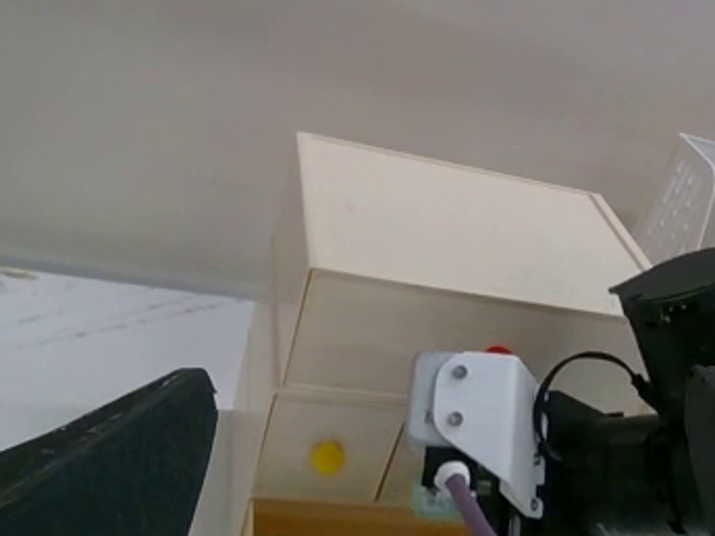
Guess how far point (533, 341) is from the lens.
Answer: 44.2cm
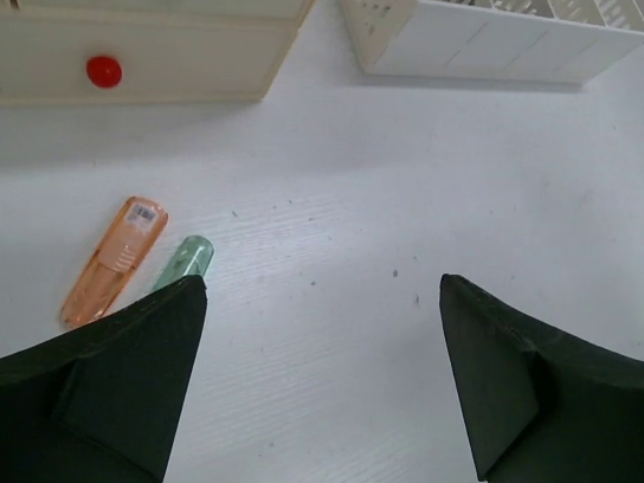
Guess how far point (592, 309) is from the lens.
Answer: 43.9cm
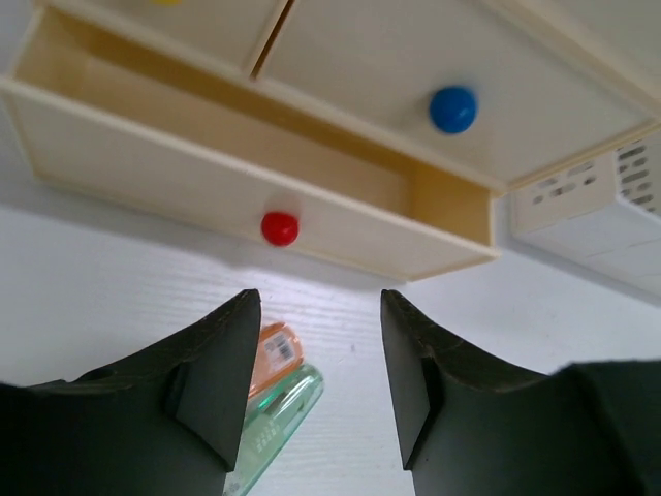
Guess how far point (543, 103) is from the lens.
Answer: 16.0cm
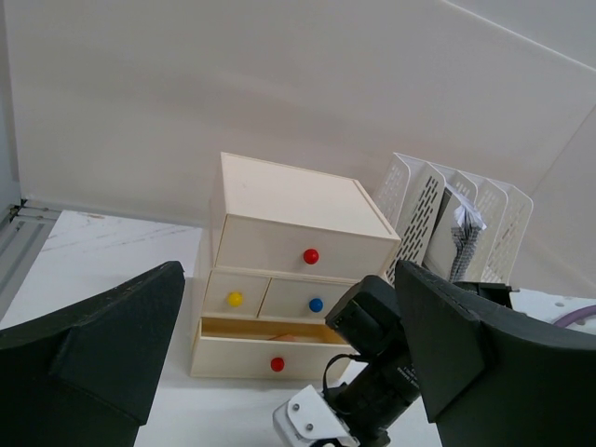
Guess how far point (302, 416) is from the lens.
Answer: 31.6cm
